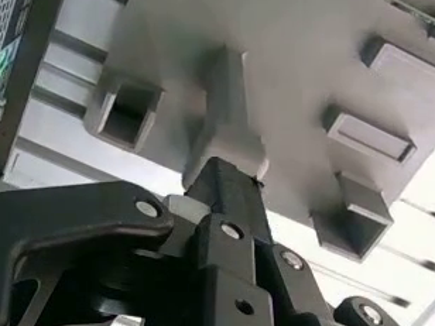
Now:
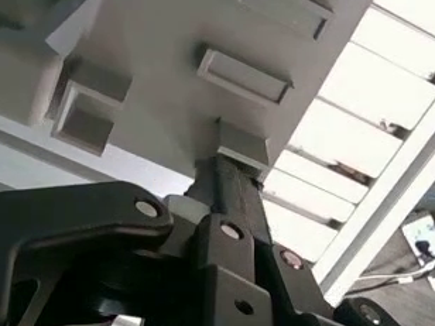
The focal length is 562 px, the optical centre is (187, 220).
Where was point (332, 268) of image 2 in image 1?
[428, 307]
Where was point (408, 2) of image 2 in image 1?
out of view
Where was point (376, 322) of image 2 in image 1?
on the gripper
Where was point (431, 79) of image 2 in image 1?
out of view
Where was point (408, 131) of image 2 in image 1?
out of view
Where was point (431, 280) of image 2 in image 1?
out of view
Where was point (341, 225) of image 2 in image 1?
out of view
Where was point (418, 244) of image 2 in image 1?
out of view
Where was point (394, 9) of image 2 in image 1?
out of view
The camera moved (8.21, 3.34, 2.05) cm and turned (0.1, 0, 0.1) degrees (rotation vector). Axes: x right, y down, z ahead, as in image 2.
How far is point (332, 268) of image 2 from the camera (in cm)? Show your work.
Match in image 1: (428, 307)
Lens distortion: small
With the camera's turn undone = (428, 307) rotated by (-0.1, 0, -0.1) degrees = (428, 308)
Shift in x = 428 - 332 = 96 px
Pixels from centre = 428 - 187 = 241 px
Depth = (focal length · move right - pixels from centre · move ahead) / shift = (562 · 8.21 - 241 · 2.05) / 96 = (4614.02 - 494.05) / 96 = 4119.97 / 96 = 42.9 cm
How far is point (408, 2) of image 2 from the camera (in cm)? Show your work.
Match in image 1: out of view, so can't triangulate
Depth by eye ≈ 32.3 cm
